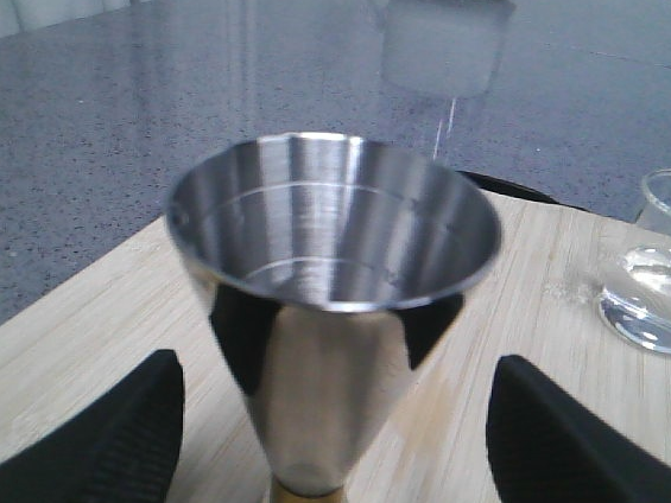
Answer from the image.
Of the surface at x=504, y=193 and the jigger located at x=328, y=240, the camera is farther from the surface at x=504, y=193.
Measured from the camera, the surface at x=228, y=121 sits behind the surface at x=381, y=255 by thirty-two centimetres.
Straight-line distance, the surface at x=122, y=19 to the surface at x=207, y=486: fifty-eight centimetres.
